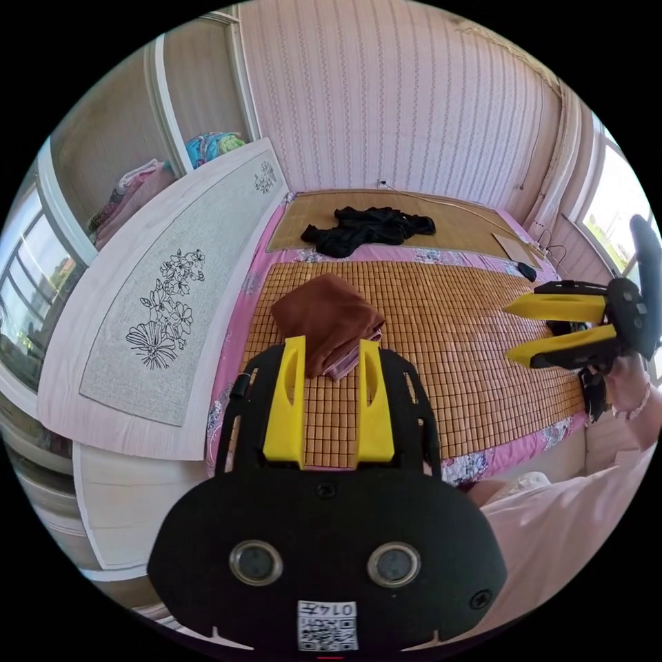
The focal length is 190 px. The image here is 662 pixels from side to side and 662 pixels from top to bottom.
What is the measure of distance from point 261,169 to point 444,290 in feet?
4.849

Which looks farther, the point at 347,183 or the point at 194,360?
the point at 347,183

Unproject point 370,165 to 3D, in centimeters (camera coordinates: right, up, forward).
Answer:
(34.4, 162.8, 138.7)

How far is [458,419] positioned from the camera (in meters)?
0.590

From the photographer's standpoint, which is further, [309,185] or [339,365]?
[309,185]

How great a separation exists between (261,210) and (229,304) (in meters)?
0.747

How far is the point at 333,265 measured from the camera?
99.7cm

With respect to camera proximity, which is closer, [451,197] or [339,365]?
[339,365]

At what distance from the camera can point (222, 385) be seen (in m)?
0.703

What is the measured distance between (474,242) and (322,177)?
148.7 cm

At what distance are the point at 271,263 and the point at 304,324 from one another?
0.575 metres

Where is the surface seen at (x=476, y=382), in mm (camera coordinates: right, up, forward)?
(576, -181, 649)

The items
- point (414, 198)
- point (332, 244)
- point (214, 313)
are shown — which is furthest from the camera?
point (414, 198)

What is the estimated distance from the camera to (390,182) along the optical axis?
4.992 feet

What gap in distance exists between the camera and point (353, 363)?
663 millimetres

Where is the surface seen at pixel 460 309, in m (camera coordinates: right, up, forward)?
(0.618, 0.138, 0.826)

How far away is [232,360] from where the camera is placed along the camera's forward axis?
755 mm

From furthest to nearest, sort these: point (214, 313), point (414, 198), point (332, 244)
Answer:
point (414, 198), point (332, 244), point (214, 313)

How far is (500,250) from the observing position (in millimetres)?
1074

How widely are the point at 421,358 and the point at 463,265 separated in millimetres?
735

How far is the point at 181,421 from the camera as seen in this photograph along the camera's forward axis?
50.5cm

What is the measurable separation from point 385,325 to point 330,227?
828 mm

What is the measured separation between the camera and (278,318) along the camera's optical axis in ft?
2.370
